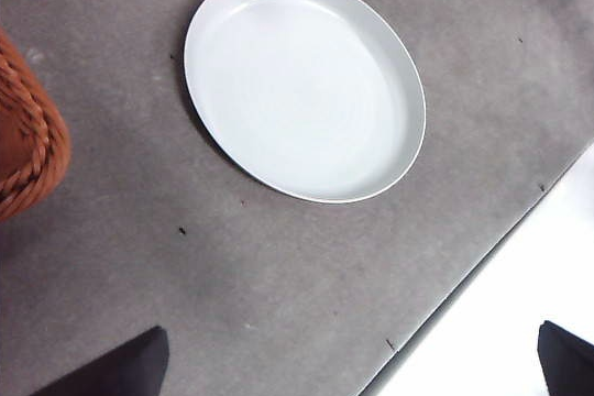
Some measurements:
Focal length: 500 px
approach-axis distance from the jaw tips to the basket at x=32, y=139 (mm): 126
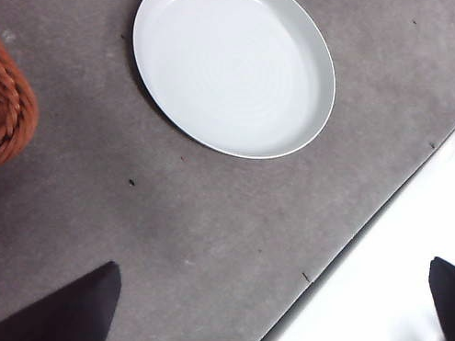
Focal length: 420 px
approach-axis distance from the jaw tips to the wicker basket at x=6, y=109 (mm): 124
